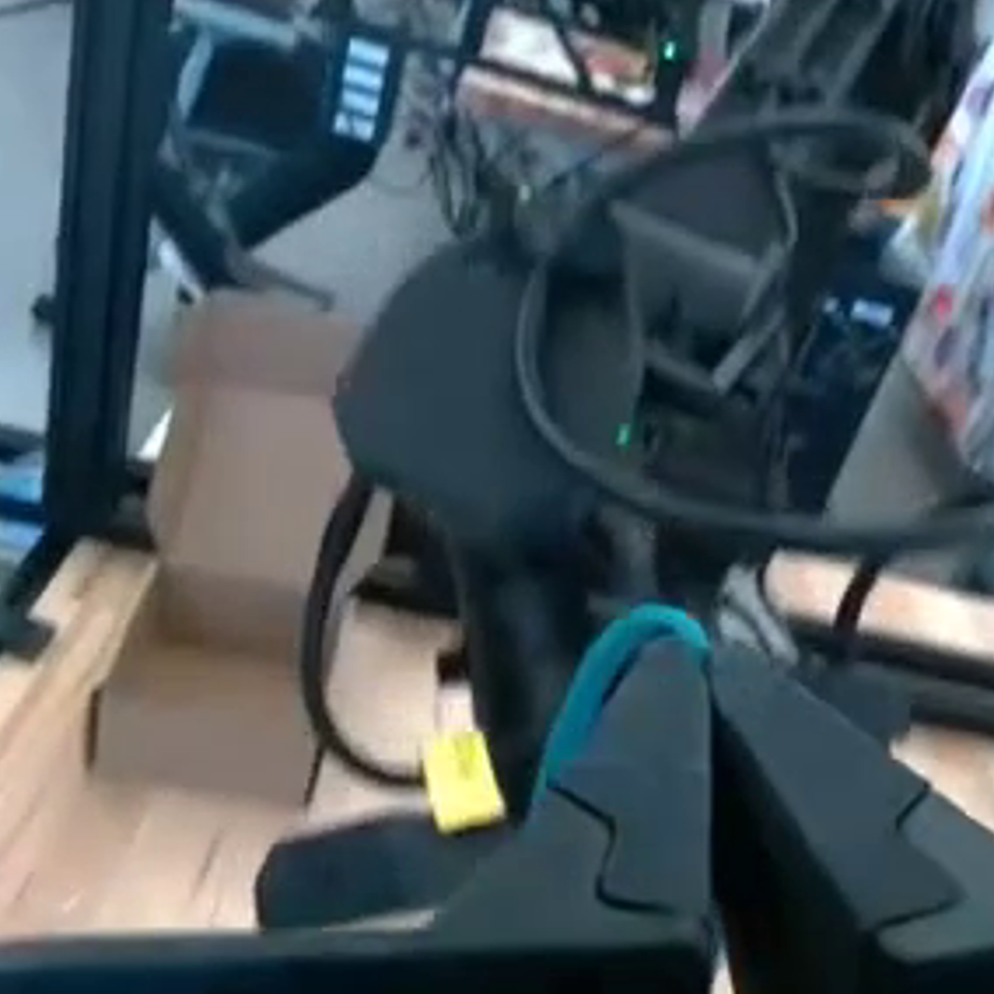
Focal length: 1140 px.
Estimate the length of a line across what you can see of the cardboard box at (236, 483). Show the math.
Actual size ≈ 24.6 cm
Opposite edges: (199, 786), (260, 296)
Size in pixels = √((260 - 199)² + (786 - 296)²) = 494 px
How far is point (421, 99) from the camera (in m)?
2.104
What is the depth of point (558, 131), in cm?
205.3
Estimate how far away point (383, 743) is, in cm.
59.5
